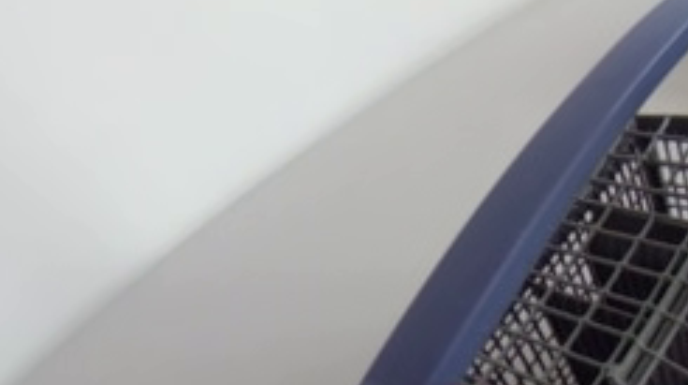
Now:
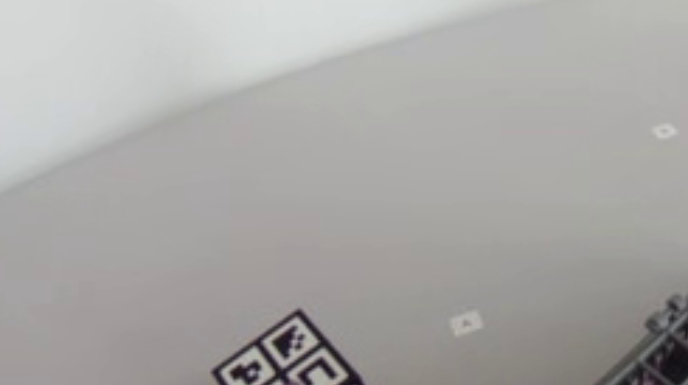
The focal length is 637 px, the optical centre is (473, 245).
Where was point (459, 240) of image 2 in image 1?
[350, 340]
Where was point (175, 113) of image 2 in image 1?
[108, 299]
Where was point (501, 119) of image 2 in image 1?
[373, 213]
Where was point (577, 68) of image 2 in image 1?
[435, 140]
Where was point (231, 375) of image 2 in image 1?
out of view
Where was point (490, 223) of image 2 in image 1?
[375, 315]
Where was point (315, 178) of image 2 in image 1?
[227, 322]
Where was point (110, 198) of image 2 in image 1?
out of view
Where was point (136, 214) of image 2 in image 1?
out of view
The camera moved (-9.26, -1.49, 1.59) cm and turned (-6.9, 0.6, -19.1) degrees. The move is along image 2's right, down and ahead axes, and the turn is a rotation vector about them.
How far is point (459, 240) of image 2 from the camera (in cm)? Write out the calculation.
Match in image 1: (350, 340)
Lens distortion: small
Without the rotation = (350, 340) rotated by (6.9, -0.6, 19.1) degrees = (332, 218)
Parallax in x = 332 - 459 = -127 px
Pixels from centre = 332 - 473 = -141 px
Depth = (focal length * move right - pixels from centre * move ahead) / parallax = (637 * (-9.26) - (-141) * 1.59) / (-127) = (-5898.62 - (-224.19)) / (-127) = -5674.43 / (-127) = 44.7 cm
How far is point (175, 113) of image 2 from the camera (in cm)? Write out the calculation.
Match in image 1: (108, 299)
Lens distortion: too large to triangulate
Depth by eye: about 62.8 cm
